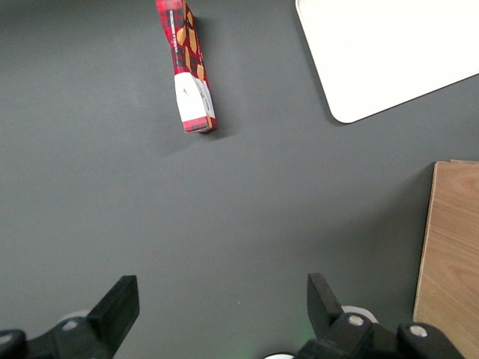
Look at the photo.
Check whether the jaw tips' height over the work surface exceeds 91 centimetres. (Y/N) N.
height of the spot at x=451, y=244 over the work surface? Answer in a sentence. Its height is 8.2 centimetres.
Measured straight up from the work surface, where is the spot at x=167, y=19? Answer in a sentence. It's 10.4 centimetres up.
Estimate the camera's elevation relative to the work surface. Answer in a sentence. The camera is at 58.1 centimetres.
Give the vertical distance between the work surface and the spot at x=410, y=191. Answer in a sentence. It's 0.0 centimetres up.
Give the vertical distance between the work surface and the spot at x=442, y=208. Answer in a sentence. Its height is 4.4 centimetres.
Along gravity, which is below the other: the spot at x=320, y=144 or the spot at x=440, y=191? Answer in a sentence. The spot at x=320, y=144 is lower.
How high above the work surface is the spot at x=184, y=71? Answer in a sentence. Its height is 10.0 centimetres.
